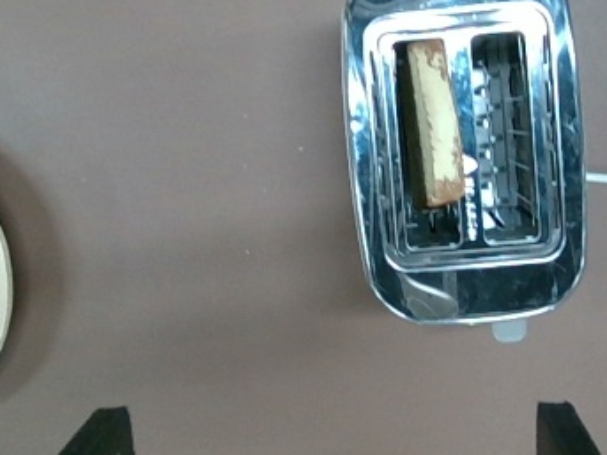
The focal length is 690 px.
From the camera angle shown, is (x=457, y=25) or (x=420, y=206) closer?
(x=457, y=25)

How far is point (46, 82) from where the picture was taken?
669 millimetres

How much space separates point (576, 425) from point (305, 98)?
52.8 centimetres

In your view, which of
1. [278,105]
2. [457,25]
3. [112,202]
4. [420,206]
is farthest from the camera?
[112,202]

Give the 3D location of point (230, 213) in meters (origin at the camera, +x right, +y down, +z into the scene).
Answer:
(-0.067, -0.015, 0.662)

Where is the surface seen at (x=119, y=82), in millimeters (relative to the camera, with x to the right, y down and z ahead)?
(-172, -138, 658)

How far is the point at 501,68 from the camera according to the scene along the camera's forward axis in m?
0.446

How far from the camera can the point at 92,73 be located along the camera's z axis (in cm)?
66.0

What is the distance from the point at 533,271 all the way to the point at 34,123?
487 mm

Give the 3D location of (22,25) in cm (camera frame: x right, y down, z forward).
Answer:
(-26.4, -19.2, 66.3)

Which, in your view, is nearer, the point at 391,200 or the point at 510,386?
the point at 391,200

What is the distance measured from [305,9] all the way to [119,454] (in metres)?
0.529

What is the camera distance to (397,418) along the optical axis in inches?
26.43

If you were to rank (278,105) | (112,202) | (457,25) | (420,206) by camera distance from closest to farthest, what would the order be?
(457,25) → (420,206) → (278,105) → (112,202)

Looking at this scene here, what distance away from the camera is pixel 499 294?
459mm

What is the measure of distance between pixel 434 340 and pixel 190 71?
1.122 feet

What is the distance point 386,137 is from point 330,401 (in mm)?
324

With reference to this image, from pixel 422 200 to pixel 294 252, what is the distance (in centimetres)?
22.7

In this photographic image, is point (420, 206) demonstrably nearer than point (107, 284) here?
Yes

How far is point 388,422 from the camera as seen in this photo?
67.3 cm

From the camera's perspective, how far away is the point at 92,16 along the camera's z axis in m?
0.651

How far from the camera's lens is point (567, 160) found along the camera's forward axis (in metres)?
0.437

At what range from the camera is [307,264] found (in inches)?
25.96
